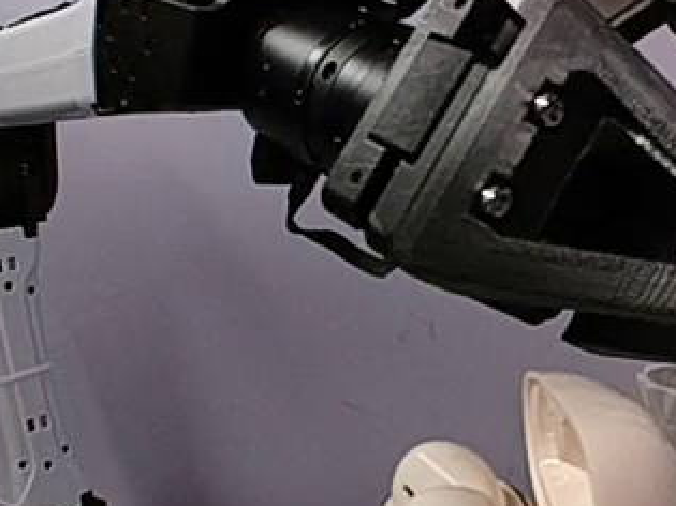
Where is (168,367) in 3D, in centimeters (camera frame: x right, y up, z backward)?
(-16.7, -11.0, -69.9)

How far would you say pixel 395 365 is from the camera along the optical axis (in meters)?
0.722

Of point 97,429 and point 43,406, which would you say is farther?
point 97,429

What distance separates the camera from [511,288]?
131mm

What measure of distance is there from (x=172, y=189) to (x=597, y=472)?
0.628 m

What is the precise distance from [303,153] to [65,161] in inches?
19.84

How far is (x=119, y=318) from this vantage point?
0.688 metres

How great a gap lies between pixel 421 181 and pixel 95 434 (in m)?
0.648

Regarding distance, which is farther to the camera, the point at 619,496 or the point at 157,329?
the point at 157,329

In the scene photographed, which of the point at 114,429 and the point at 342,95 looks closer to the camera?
the point at 342,95

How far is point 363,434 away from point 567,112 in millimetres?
630

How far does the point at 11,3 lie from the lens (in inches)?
24.89

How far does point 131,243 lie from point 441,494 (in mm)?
639

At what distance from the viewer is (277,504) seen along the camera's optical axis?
0.730 m

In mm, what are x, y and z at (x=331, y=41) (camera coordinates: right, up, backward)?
(-3, 65, -220)

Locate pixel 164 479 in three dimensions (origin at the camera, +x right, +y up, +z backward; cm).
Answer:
(-18.2, -22.8, -71.4)

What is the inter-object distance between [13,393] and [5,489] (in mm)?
67

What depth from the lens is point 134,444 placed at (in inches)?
27.80

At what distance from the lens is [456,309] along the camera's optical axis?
28.36 inches

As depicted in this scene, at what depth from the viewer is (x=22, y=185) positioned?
44.7 cm

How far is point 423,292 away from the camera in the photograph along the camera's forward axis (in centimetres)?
71.5

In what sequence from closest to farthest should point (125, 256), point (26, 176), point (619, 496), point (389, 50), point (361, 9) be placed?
1. point (619, 496)
2. point (389, 50)
3. point (361, 9)
4. point (26, 176)
5. point (125, 256)

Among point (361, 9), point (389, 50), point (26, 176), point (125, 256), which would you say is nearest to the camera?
point (389, 50)
